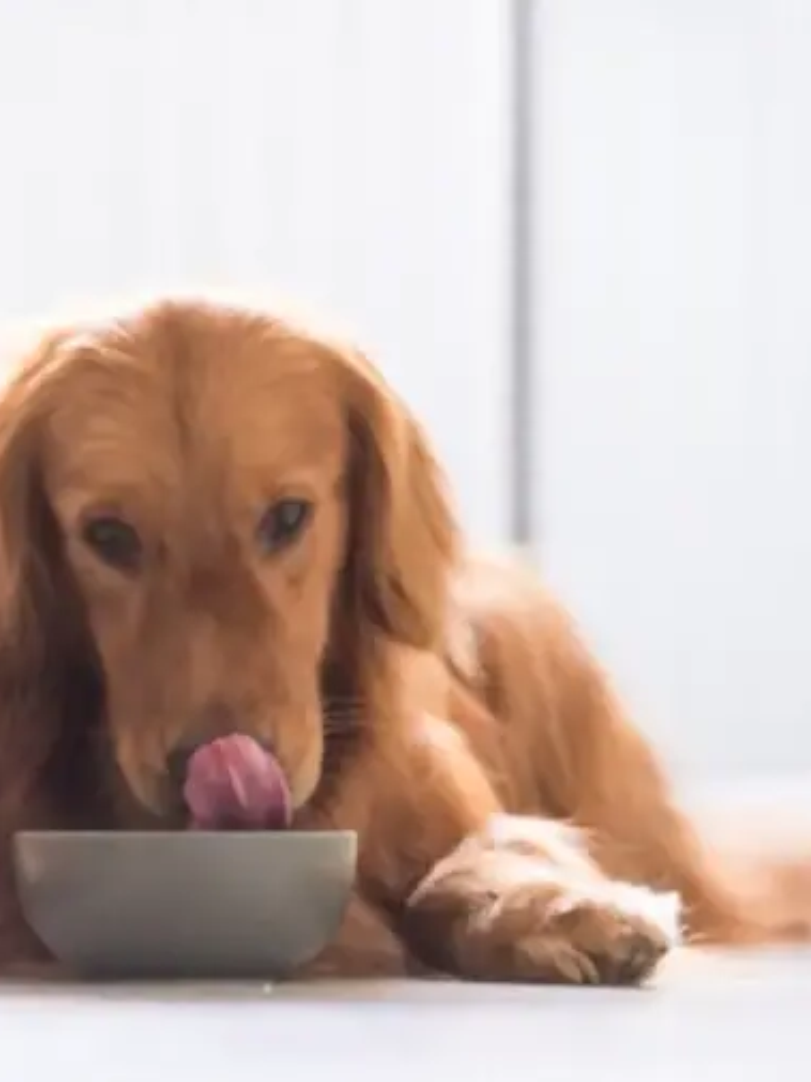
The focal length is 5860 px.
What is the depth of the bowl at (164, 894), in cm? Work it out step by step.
Edge pixels: (18, 899), (352, 897)
Real span ≈ 15.0 cm
Span in the image = √((352 − 18)² + (899 − 897)²) = 334 px
Distance from the camera = focal length × real span ÷ span in the image = 5860 × 15.0 ÷ 334 = 263.2 cm
